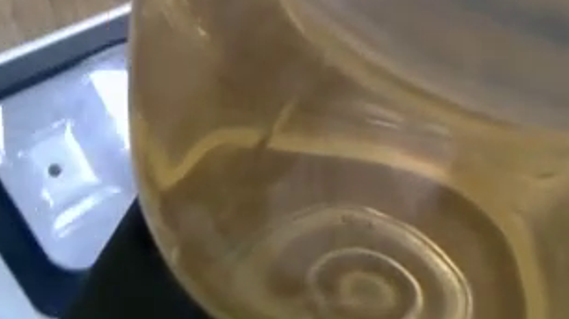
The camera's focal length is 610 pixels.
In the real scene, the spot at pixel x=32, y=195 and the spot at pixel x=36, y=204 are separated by 3 millimetres, point to point.
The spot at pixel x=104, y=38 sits 228 millimetres from the camera.
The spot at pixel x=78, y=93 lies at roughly 223 millimetres from the camera.
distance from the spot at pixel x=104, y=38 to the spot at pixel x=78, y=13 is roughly 74 millimetres
